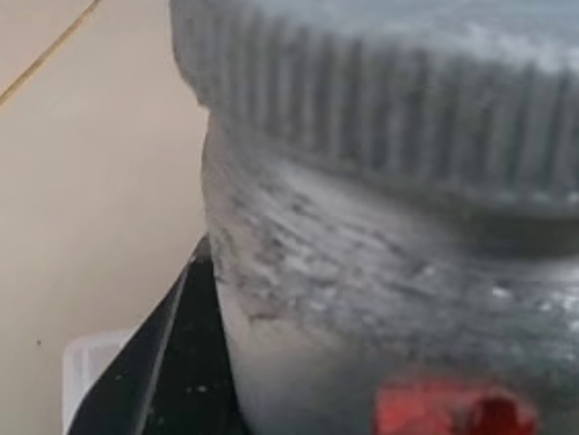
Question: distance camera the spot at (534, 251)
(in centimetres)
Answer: 5.0

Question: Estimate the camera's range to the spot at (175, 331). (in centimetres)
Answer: 7.2

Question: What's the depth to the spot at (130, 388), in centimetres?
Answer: 6.7

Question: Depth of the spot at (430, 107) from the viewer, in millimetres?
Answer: 49

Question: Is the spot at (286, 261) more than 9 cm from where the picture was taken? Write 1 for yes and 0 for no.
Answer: 0

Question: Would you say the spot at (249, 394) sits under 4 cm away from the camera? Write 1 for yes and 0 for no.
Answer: 0

